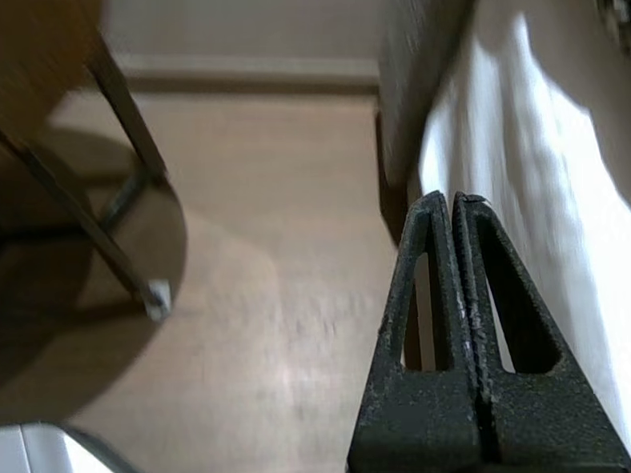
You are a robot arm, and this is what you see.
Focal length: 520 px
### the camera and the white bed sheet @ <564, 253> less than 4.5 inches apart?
no

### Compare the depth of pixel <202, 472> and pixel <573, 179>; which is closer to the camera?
pixel <573, 179>

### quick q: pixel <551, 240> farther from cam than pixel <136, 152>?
no

